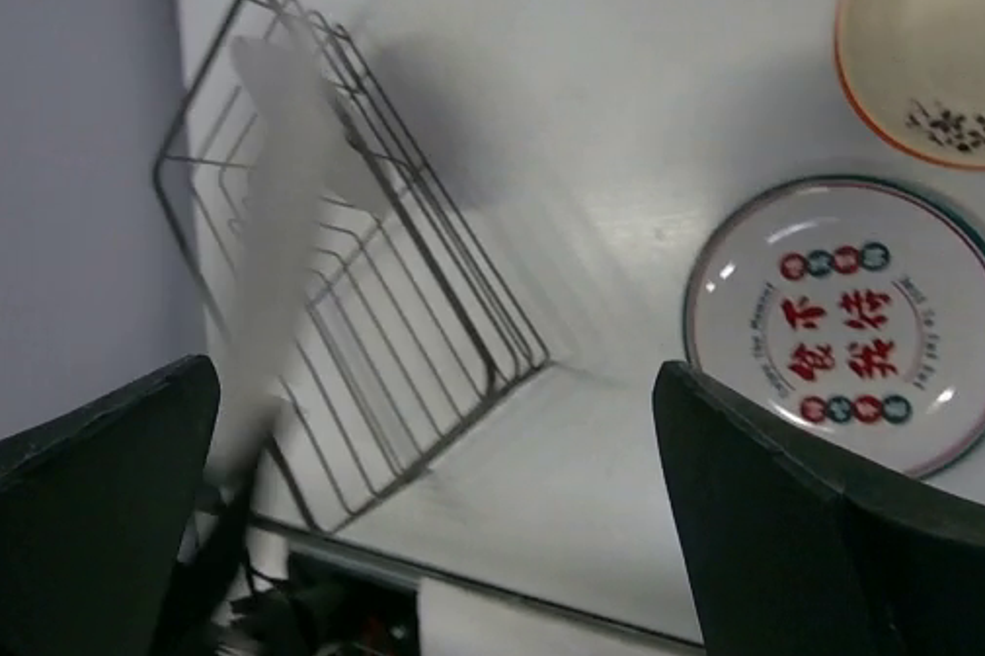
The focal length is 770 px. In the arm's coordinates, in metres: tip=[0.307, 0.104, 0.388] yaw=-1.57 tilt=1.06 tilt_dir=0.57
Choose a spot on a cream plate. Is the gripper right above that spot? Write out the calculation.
Cream plate: pixel (849, 305)
Going straight down, the gripper lands at: (907, 290)
Offset right in the picture ≈ -0.030 m
Offset up in the picture ≈ -0.010 m
Picture right, in the arm's axes = (cos(yaw), sin(yaw)) = (cos(-1.57), sin(-1.57)) = (0.001, -1.000)
Picture up, in the arm's axes = (-sin(yaw), cos(yaw)) = (1.000, 0.001)
Move = offset right × picture right + offset up × picture up = -0.030 × (0.001, -1.000) + (-0.010) × (1.000, 0.001) = (-0.010, 0.030) m
New position = tip + move = (0.307, 0.104) + (-0.010, 0.030) = (0.297, 0.134) m
Distance to move = √((-0.010)² + 0.030²) = 0.032 m
Lined up (within 0.02 m)? 0.032 ≥ 0.02, so no
